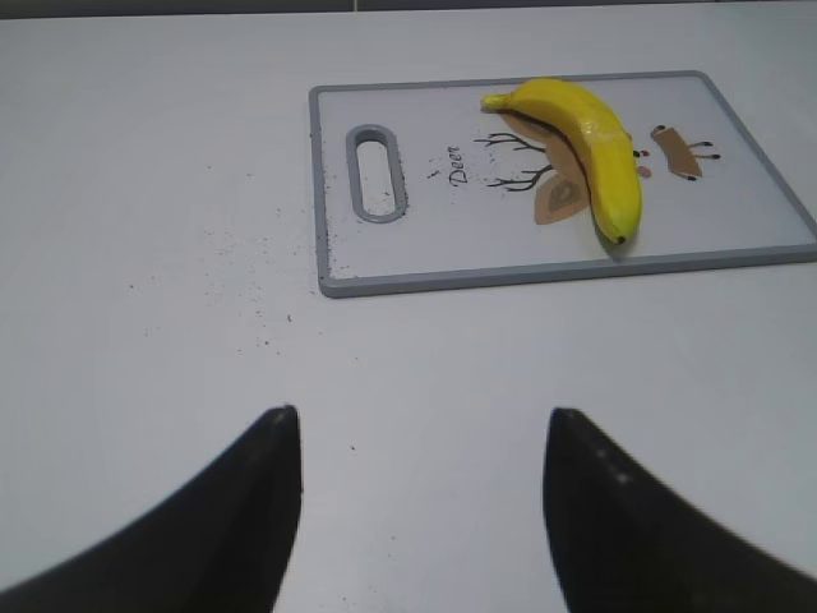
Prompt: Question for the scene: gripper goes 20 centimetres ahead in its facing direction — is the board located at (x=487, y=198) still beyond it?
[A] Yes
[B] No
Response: [A] Yes

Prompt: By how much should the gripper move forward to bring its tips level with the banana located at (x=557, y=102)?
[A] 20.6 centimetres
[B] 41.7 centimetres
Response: [B] 41.7 centimetres

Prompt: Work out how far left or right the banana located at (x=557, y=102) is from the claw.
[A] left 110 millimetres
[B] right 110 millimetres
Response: [B] right 110 millimetres

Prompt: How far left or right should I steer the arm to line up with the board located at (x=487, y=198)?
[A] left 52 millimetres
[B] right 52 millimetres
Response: [B] right 52 millimetres

